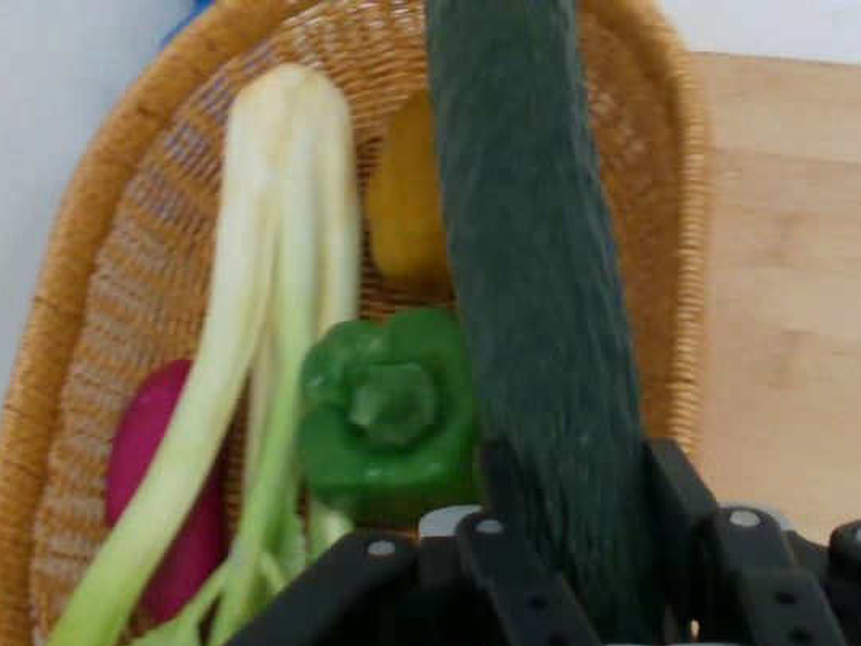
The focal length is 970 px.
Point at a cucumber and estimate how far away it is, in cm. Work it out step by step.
Pixel: (526, 307)
Endpoints: (465, 332), (623, 306)
Span in the image = √((623 − 465)² + (332 − 306)²) = 160 px
Real span ≈ 3.2 cm
Distance = focal length × real span ÷ span in the image = 970 × 3.2 ÷ 160 = 19.4 cm
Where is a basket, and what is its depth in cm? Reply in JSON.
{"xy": [44, 404], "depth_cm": 39.1}
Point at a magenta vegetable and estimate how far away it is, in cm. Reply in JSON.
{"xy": [137, 437], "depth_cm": 38.0}
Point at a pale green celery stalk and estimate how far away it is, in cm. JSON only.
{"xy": [252, 322], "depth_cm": 38.5}
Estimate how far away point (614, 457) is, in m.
0.181
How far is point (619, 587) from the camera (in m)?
0.173
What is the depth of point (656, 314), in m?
0.327
